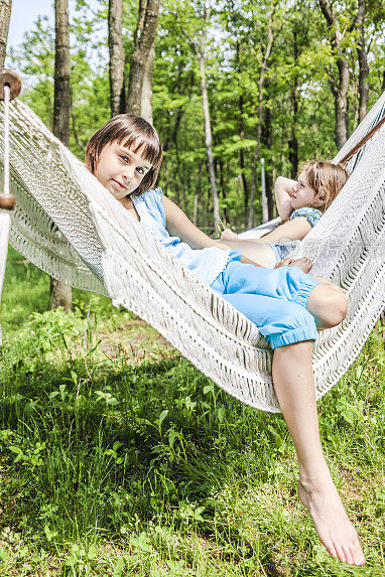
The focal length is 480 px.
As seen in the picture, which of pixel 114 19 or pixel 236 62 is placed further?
pixel 236 62

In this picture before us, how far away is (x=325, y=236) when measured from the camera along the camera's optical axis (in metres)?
1.52

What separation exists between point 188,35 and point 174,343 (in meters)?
10.4

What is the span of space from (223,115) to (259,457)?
1090cm

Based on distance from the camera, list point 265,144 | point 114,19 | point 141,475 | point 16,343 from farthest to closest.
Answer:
1. point 265,144
2. point 114,19
3. point 16,343
4. point 141,475

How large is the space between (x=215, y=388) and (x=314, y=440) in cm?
87

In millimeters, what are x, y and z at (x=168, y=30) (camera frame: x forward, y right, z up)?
(10201, -522, 5751)

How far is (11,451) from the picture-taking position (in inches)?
67.5

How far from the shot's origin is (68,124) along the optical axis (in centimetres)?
336

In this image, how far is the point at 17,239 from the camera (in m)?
1.52

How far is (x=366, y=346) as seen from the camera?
2249 millimetres

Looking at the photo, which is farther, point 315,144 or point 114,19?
point 315,144

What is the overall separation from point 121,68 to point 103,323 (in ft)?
6.18

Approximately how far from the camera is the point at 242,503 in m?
1.47

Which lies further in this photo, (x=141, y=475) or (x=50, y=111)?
(x=50, y=111)

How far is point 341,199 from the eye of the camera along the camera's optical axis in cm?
175

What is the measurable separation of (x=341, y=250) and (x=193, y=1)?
10197 mm

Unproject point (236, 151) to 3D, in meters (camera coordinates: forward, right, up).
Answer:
(12.64, 1.18, 3.69)

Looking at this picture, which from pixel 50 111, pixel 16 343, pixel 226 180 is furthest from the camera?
pixel 226 180

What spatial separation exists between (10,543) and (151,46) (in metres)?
2.88

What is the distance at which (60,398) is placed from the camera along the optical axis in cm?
198

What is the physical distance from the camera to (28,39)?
9163 mm

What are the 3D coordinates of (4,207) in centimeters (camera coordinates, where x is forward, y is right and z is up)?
(75, -30, 13)
